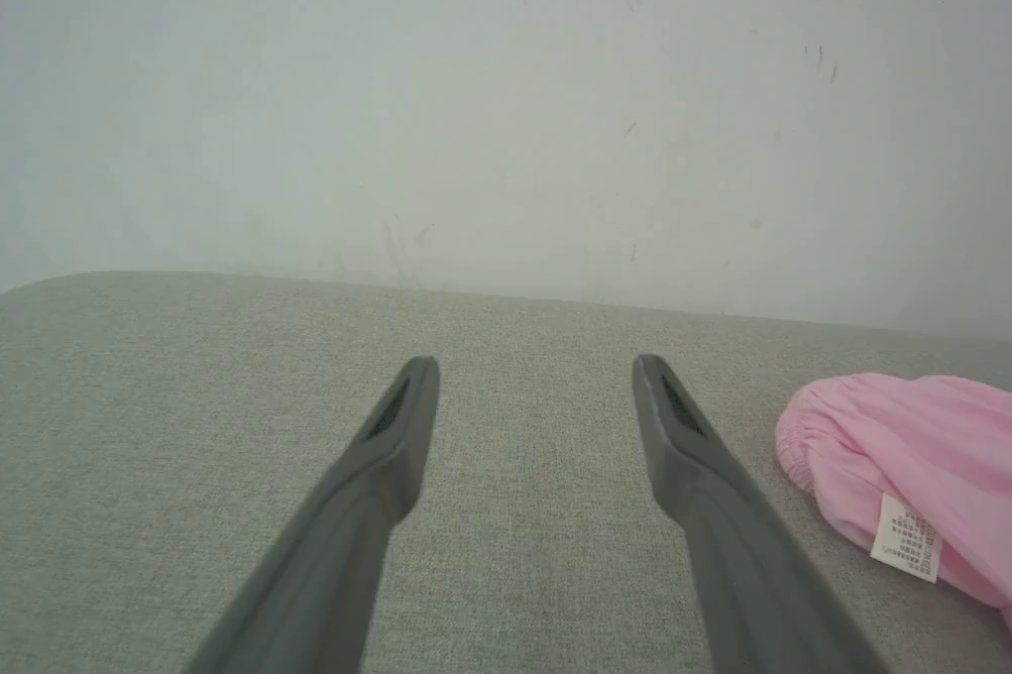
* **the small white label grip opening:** 0.03 meters
